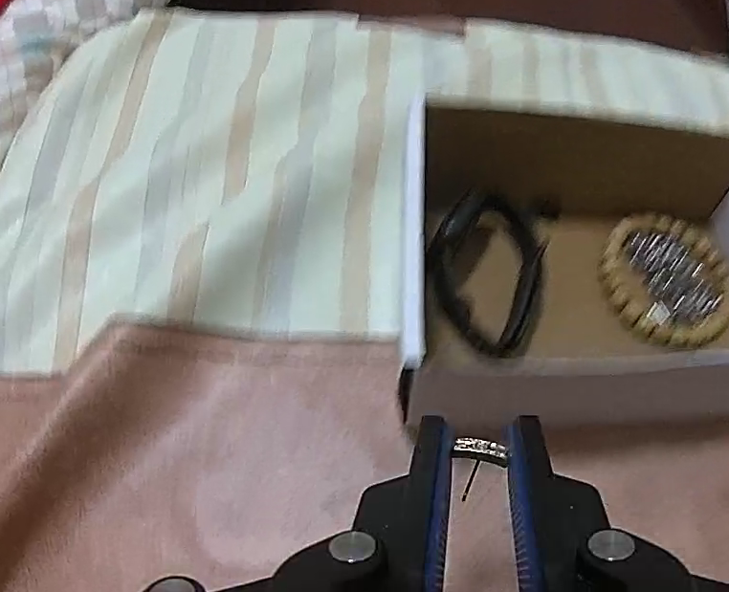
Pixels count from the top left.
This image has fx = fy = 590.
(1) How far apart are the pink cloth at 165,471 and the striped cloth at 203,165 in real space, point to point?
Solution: 15.7 centimeters.
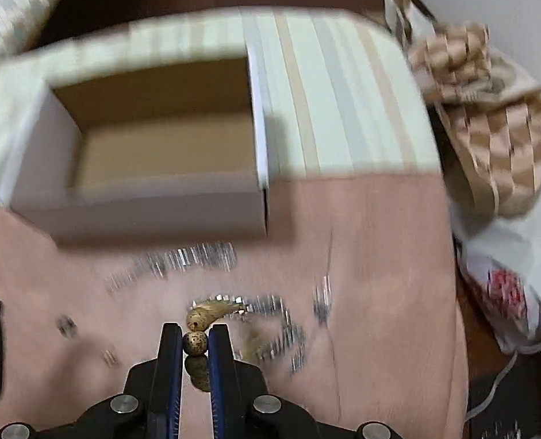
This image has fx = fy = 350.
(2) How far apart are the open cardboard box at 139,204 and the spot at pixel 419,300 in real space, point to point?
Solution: 20.6 centimeters.
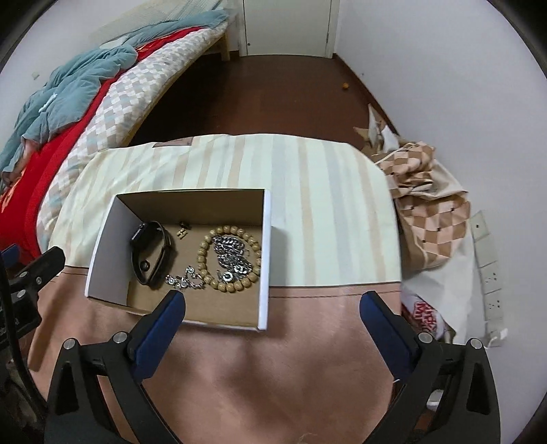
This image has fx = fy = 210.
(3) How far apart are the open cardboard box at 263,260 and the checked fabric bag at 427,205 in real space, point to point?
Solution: 62.0 centimeters.
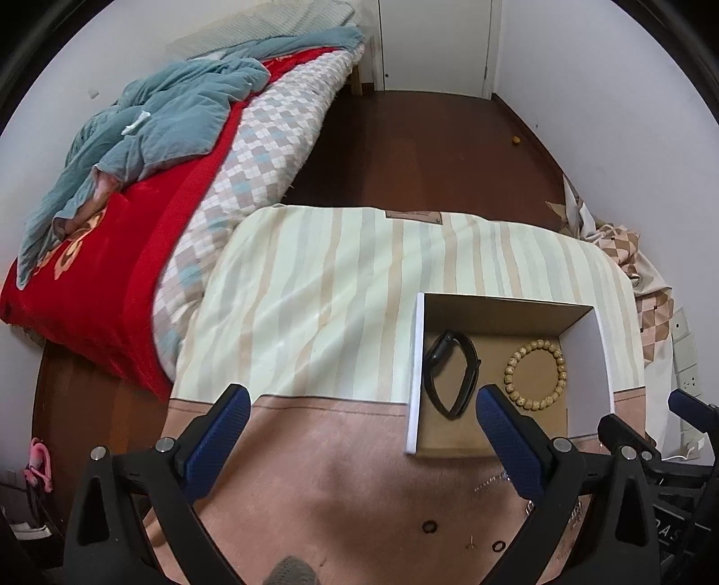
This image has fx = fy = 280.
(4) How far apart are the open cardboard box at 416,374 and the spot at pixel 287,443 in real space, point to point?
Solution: 13.5 centimeters.
